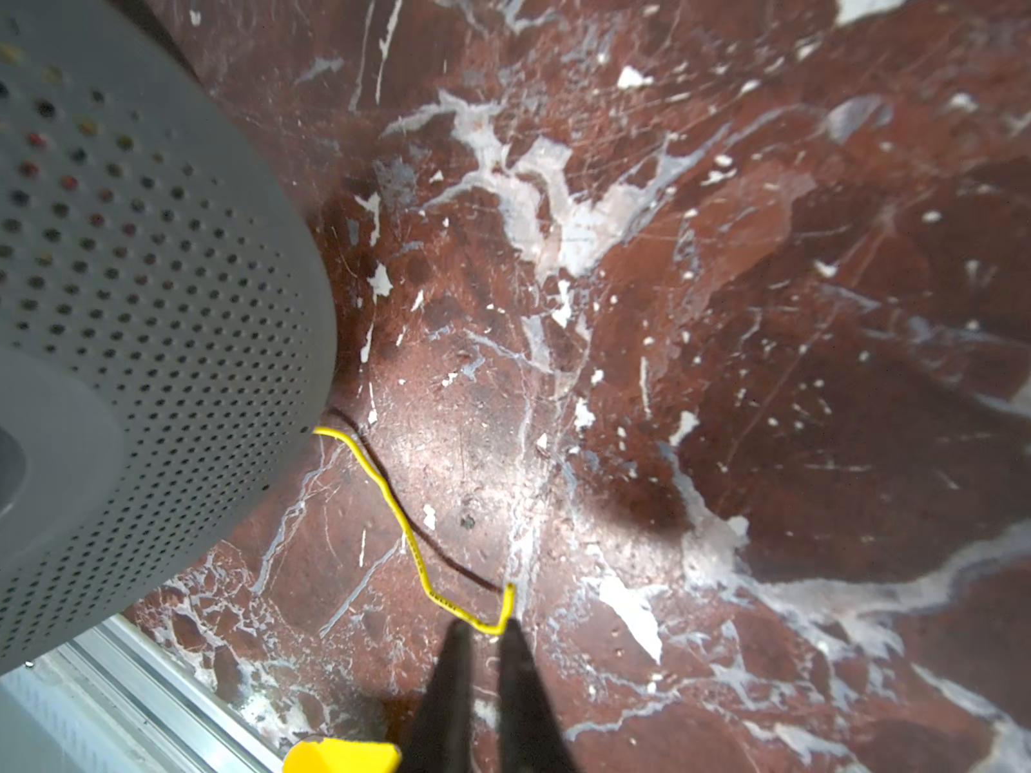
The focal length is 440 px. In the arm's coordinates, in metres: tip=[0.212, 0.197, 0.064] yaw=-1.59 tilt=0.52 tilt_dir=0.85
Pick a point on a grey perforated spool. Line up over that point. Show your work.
Grey perforated spool: pixel (105, 299)
Spot straight below the gripper: (474, 638)
Gap right in the image ≈ -0.063 m
Gap up in the image ≈ 0.068 m
Image right, in the arm's axes = (cos(yaw), sin(yaw)) = (cos(-1.59), sin(-1.59)) = (-0.019, -1.000)
Image up, in the arm's axes = (-sin(yaw), cos(yaw)) = (1.000, -0.019)
Move = gap right · image right + gap up · image up = -0.063 · (-0.019, -1.000) + 0.068 · (1.000, -0.019) = (0.069, 0.062) m
Goal = tip + move = (0.212, 0.197) + (0.069, 0.062) = (0.281, 0.259) m
Distance to move = √(0.069² + 0.062²) = 0.093 m
Already lined up (within 0.02 m)? 0.093 ≥ 0.02, so no
